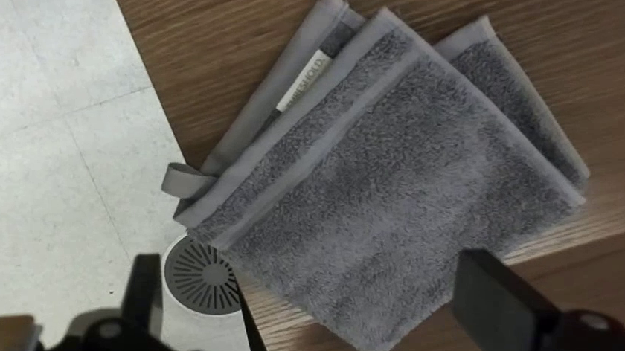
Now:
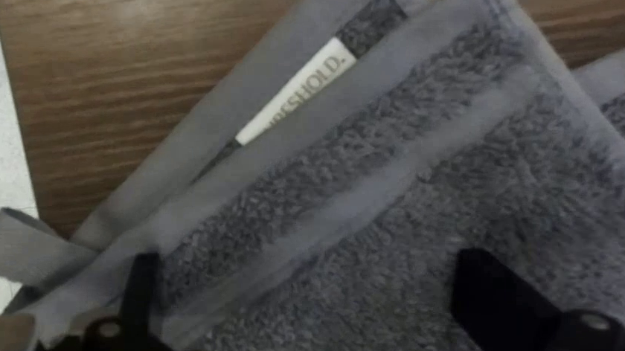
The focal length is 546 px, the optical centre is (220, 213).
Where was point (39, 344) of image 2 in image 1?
on the gripper
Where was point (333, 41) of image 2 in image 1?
[318, 51]
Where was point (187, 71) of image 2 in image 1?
[245, 74]
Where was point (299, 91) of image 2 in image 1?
[304, 79]
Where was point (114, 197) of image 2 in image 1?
[220, 144]
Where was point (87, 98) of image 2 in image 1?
[195, 97]
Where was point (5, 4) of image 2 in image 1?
[145, 58]
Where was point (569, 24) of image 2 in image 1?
[443, 13]
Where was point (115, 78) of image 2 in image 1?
[208, 85]
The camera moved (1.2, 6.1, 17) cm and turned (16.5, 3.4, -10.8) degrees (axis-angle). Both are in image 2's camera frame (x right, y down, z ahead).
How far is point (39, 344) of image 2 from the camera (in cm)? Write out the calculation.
In image 1: it moves with the camera, so can't triangulate
Depth ≈ 10.8 cm
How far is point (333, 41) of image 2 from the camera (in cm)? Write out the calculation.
In image 1: (318, 51)
Lens distortion: small
With the camera's turn undone = (318, 51) rotated by (-16.5, -3.4, 10.8) degrees = (295, 230)
Parallax in y = 230 − 41 = 189 px
Pixels from centre = 230 − 213 = 17 px
Depth = (focal length × move down − pixels from centre × move ahead) ÷ parallax = (546 × 6.1 − 17 × 17) ÷ 189 = (3330.6 − 289) ÷ 189 = 3041.6 ÷ 189 = 16.1 cm
